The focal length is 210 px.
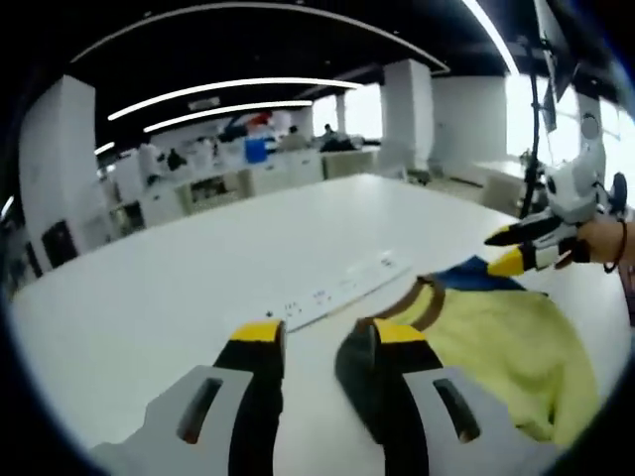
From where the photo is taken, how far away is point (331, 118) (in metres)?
5.504

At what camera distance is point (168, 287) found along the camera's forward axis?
29.1cm

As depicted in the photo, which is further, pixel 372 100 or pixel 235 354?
pixel 372 100

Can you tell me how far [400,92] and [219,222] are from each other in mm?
4281

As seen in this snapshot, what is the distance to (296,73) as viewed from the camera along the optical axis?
394.1cm

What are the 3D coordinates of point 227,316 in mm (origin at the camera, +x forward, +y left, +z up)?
(242, 130, -111)

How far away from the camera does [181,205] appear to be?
1678mm

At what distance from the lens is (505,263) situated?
161mm

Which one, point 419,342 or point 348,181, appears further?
point 348,181

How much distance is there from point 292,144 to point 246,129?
2288 mm

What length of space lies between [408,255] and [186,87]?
5.050 m

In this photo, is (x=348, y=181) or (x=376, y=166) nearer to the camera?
(x=348, y=181)

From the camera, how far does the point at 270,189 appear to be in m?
2.026

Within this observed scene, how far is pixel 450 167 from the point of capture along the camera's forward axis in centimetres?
383.8

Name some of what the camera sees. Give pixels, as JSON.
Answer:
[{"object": "garment", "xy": [496, 342]}]

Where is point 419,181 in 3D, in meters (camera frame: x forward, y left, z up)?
(3.050, -1.486, 0.809)

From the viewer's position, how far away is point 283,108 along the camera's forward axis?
18.023ft

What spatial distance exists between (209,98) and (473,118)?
20.970 feet
